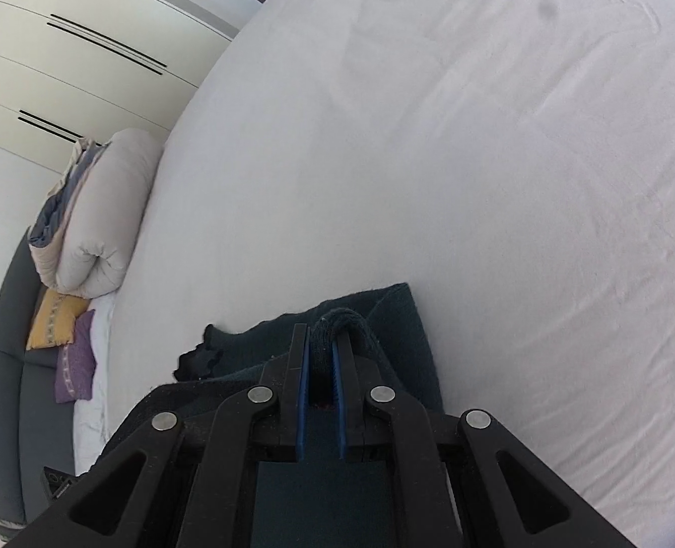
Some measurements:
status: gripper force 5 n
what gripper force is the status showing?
5 n
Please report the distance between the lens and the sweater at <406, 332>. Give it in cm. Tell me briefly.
The camera is 16.1 cm from the sweater at <406, 332>.
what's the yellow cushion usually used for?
it's normally used for leaning on or resting your head, or just for decoration.
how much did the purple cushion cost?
i can't tell its price from a photo.
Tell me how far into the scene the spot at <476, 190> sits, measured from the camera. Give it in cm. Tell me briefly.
The spot at <476, 190> sits about 16.0 cm away.
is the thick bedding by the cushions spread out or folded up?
folded up
